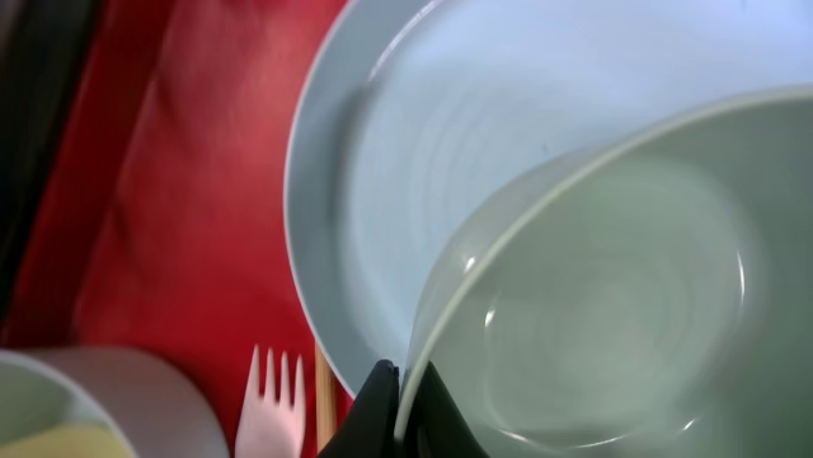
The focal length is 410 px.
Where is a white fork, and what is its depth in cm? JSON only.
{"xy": [272, 420], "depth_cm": 14.8}
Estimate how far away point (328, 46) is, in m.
0.125
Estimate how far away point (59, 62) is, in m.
0.147
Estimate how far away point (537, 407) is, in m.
0.127
